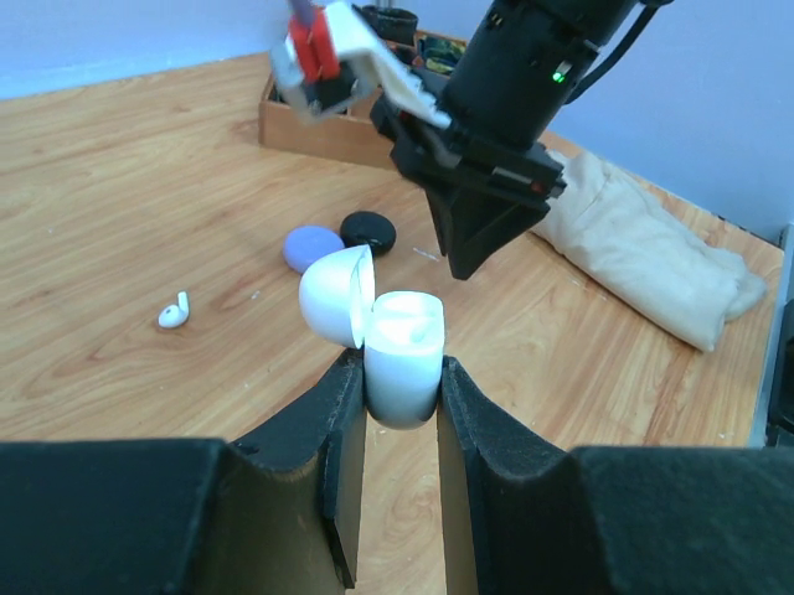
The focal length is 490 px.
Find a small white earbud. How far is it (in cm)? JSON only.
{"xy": [175, 315], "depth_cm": 32.2}
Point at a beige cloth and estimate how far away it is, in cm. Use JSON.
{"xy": [608, 223], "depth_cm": 46.5}
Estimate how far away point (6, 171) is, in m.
0.397
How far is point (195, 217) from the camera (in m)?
0.408
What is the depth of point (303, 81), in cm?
19.7
